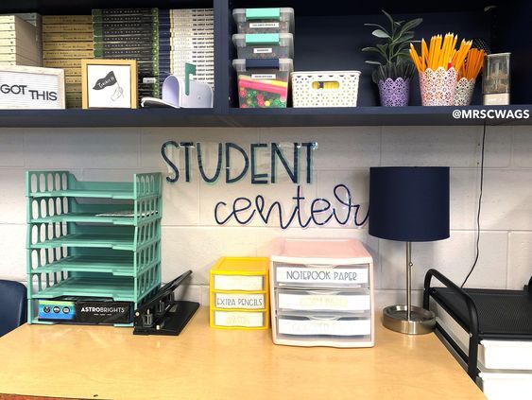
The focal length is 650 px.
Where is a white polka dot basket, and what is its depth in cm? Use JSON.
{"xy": [325, 88], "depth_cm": 169.9}
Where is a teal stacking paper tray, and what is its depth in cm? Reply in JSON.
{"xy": [92, 239], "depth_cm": 188.0}
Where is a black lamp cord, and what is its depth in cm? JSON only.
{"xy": [479, 206], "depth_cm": 192.5}
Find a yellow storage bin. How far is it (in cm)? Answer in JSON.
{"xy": [240, 293], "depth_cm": 178.7}
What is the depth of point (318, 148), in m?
1.950
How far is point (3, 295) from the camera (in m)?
1.975
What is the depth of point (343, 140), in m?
1.946
